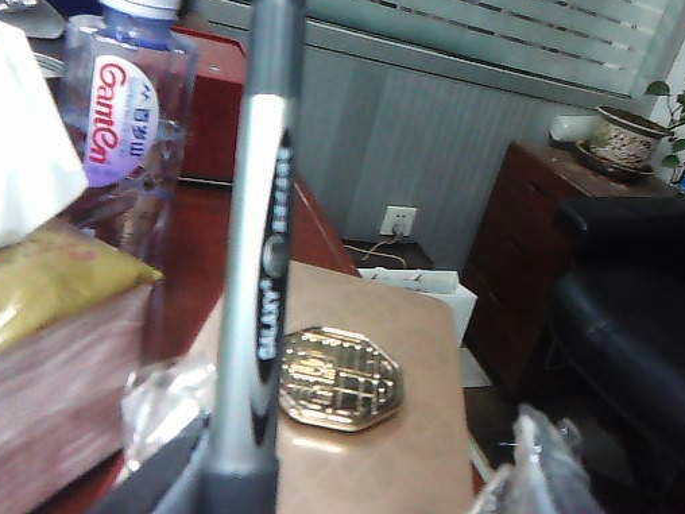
The grey-black pen located at (258, 244) is positioned to the gripper's left.
For the arm to point straight at the grey-black pen located at (258, 244), its up/down shift in the gripper's own frame is 3 cm up.
